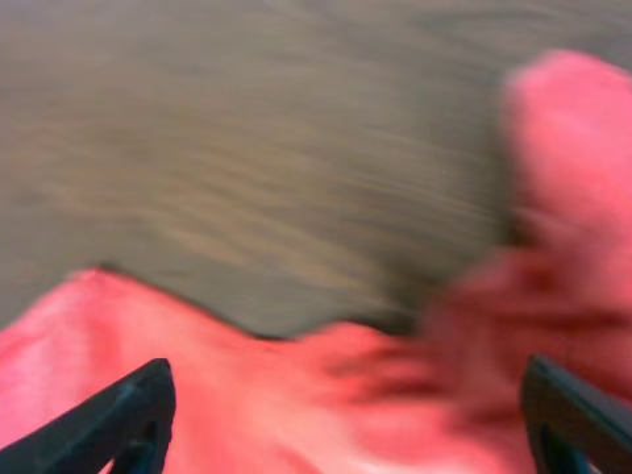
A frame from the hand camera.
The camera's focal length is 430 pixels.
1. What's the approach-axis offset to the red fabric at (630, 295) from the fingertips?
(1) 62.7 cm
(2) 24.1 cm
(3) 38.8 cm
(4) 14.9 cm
(4)
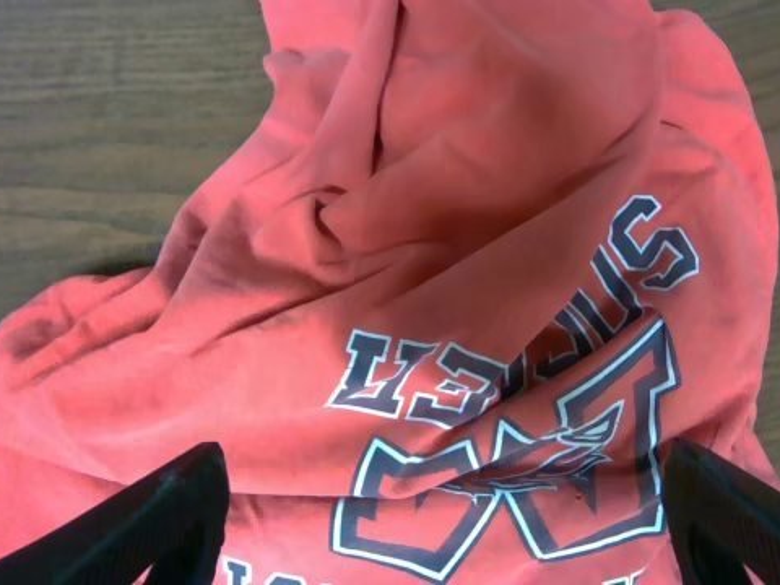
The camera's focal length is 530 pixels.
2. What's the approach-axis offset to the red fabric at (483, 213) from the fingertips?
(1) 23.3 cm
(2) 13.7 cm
(2)
